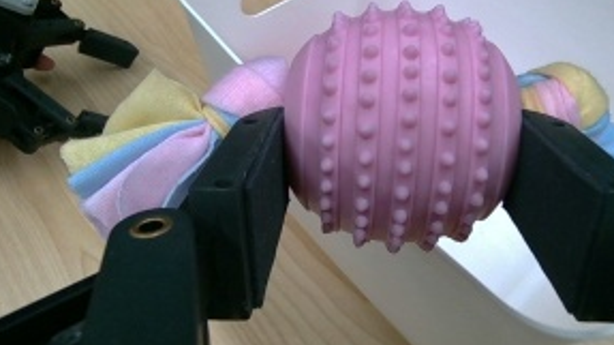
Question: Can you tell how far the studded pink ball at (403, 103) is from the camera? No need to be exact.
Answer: 3 inches

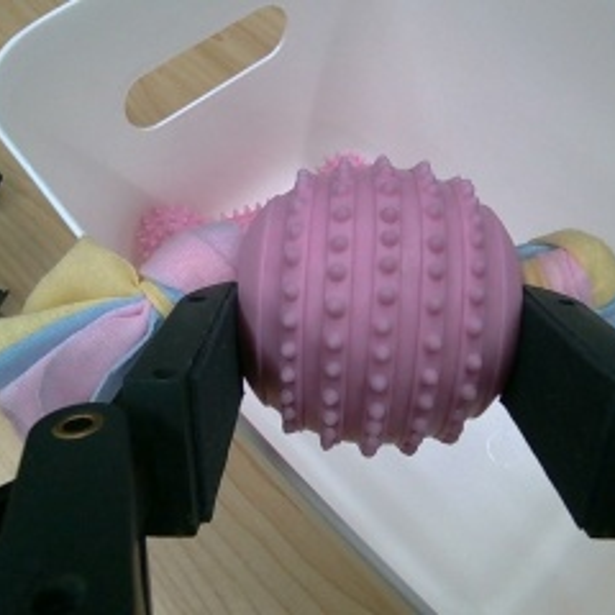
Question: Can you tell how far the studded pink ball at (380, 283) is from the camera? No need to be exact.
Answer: 3 inches

